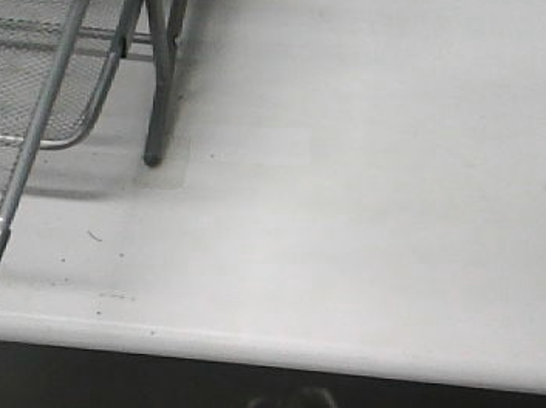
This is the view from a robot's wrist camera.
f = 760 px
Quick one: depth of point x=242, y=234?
43.4 centimeters
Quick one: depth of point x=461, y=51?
51.4 centimeters
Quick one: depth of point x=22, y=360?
111.8 centimeters
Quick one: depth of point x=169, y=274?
42.0 centimeters
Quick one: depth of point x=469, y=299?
40.8 centimeters
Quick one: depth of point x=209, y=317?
40.4 centimeters
